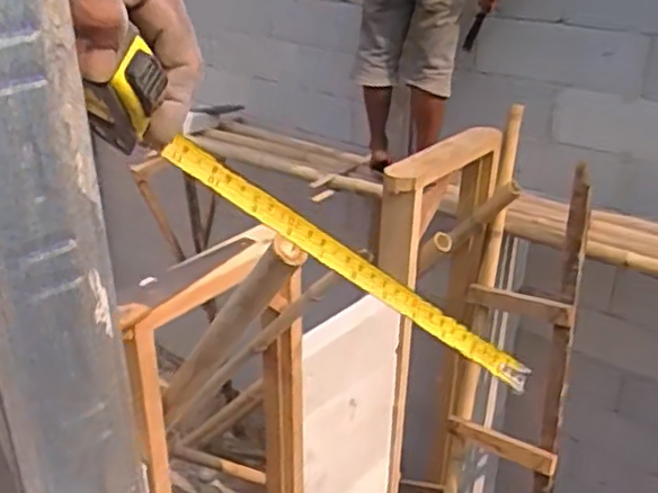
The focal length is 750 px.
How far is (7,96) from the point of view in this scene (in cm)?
15.1

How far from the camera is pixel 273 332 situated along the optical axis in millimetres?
1722

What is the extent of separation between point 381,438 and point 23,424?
86.63 inches

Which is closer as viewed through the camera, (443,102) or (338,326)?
(338,326)

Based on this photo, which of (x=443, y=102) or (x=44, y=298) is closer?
(x=44, y=298)

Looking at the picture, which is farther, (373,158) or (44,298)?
(373,158)

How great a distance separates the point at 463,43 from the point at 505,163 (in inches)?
18.12

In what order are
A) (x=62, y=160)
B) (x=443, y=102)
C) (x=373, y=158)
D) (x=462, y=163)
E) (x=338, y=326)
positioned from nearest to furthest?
(x=62, y=160), (x=338, y=326), (x=462, y=163), (x=443, y=102), (x=373, y=158)

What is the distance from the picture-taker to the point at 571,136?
7.649ft

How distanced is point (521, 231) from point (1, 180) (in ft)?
7.17

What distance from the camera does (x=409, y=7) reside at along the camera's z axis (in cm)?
220.6

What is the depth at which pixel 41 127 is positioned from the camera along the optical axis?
0.16 meters

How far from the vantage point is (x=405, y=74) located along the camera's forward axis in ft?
7.78

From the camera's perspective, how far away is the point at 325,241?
450mm

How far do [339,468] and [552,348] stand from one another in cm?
70.7

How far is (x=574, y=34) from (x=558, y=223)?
1.823ft

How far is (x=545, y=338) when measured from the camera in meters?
2.21

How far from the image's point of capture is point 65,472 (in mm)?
195

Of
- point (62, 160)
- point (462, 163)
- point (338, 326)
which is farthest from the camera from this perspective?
point (462, 163)

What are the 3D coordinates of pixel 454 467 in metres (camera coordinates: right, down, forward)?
(0.412, 0.728, 2.486)

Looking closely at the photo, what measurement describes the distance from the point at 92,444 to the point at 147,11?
0.23m

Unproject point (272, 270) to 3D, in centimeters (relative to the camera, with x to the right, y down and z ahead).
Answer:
(-8.8, 3.7, 115.4)

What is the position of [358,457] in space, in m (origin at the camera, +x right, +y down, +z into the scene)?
(0.089, 0.634, 2.256)
